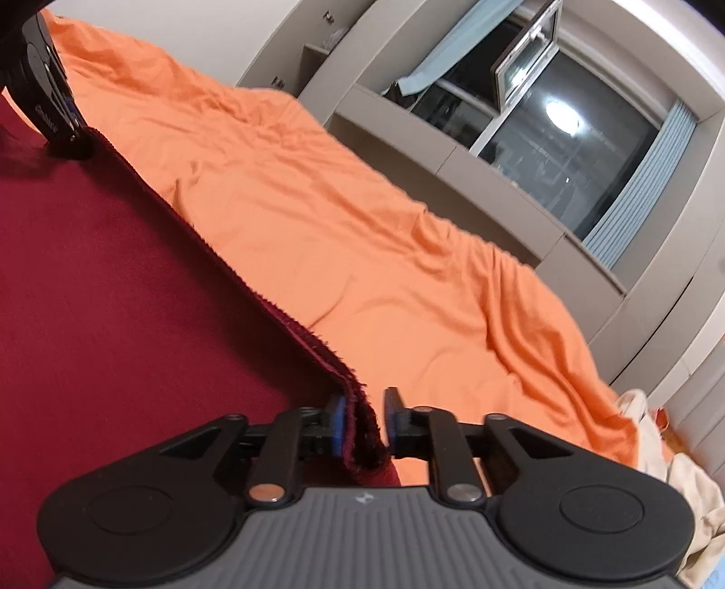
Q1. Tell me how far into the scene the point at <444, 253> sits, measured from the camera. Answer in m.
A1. Roughly 0.69 m from the viewpoint.

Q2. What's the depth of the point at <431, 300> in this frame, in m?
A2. 0.52 m, roughly.

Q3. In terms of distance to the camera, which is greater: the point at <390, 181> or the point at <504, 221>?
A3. Looks like the point at <390, 181>.

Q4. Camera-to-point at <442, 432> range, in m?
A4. Estimated at 0.08 m.

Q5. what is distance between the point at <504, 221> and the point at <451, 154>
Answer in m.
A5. 0.41 m or so.

